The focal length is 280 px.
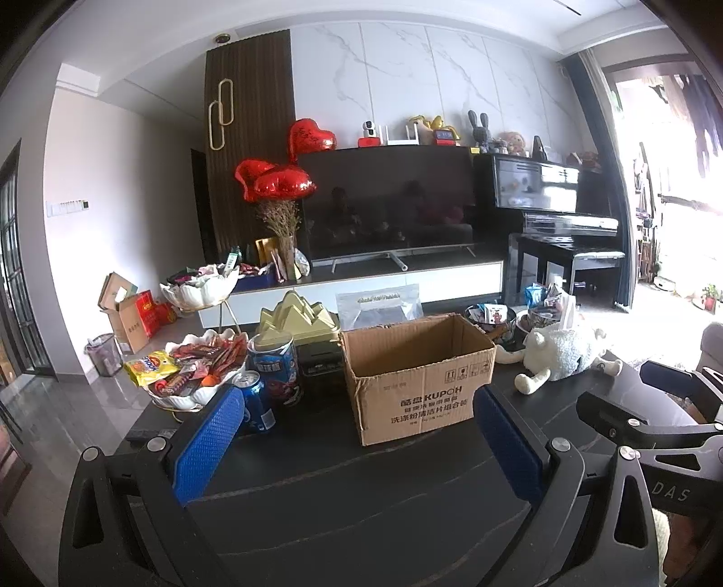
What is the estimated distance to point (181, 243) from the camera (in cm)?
288.7

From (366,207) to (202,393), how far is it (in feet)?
5.018

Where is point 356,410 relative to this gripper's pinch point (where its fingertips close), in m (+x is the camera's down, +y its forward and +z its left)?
(0.121, 0.268, 0.002)

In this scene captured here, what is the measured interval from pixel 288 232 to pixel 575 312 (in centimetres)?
156.4

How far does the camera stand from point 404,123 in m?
1.603

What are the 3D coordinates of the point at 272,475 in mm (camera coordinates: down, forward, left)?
(271, 373, 137)

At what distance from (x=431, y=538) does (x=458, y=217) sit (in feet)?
6.117

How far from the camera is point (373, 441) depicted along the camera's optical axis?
42.0 centimetres

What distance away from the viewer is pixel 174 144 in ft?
8.190

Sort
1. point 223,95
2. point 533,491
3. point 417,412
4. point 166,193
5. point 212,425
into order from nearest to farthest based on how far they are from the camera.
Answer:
point 533,491
point 212,425
point 417,412
point 223,95
point 166,193

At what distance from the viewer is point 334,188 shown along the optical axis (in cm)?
162.2

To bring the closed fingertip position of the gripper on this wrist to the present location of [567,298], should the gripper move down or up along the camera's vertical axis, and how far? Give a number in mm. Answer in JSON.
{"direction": "up", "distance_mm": 54}

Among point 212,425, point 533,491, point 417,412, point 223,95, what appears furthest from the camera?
point 223,95

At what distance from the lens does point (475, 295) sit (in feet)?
5.389

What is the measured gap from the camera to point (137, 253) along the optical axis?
2046 millimetres

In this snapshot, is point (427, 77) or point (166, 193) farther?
point (166, 193)

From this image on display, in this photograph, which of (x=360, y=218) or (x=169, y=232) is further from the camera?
(x=169, y=232)

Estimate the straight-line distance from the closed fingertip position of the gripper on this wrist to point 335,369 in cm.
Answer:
43.4

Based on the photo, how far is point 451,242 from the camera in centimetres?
182.6

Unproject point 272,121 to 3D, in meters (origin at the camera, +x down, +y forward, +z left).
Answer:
(-1.238, 1.484, 0.571)

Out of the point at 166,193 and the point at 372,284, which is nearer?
the point at 372,284

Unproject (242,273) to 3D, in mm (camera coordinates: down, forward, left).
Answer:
(-198, 1548, 686)

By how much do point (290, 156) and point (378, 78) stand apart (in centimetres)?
88.7

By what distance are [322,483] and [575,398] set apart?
1.685 ft

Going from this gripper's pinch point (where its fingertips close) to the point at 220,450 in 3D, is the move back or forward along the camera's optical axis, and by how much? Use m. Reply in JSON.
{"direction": "back", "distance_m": 0.041}

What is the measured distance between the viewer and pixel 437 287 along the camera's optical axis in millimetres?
1604

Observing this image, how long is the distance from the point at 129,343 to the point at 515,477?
8.138 feet
